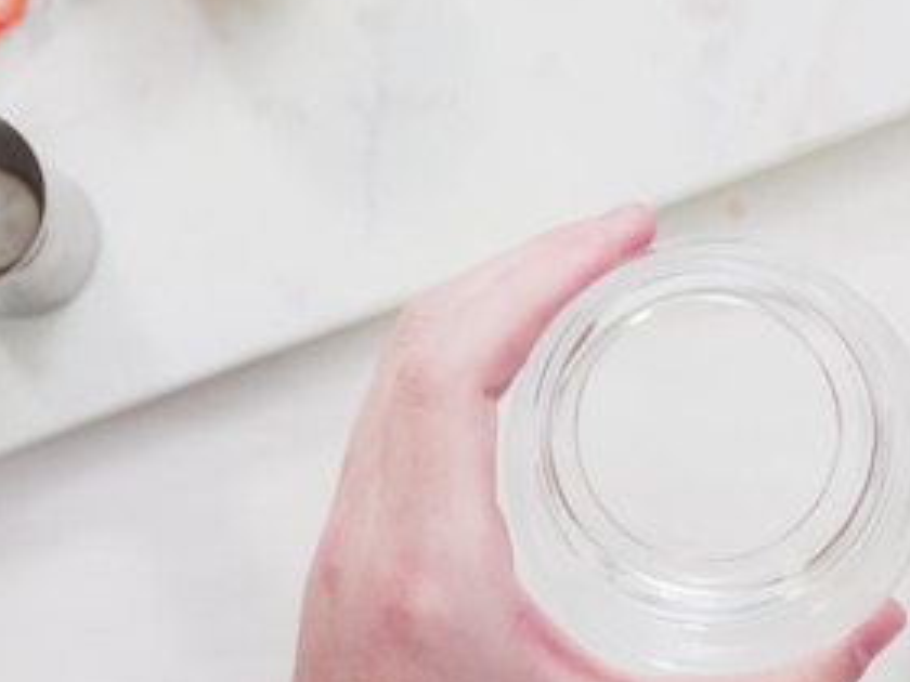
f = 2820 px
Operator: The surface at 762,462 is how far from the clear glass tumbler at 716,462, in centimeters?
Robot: 1.0 centimeters.
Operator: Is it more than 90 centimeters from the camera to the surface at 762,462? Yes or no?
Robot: No.
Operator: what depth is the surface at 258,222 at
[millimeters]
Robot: 612 millimeters.
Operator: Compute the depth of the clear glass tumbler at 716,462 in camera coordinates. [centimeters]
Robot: 58.1 centimeters.
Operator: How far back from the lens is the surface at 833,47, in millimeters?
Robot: 603 millimeters.
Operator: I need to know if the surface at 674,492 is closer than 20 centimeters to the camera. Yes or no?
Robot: No.
